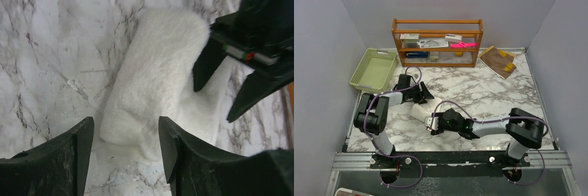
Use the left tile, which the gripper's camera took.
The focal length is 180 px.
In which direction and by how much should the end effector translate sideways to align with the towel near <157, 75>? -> For the towel near <157, 75>: 2.8 cm to the right.
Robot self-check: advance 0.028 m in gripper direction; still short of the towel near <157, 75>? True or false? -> True
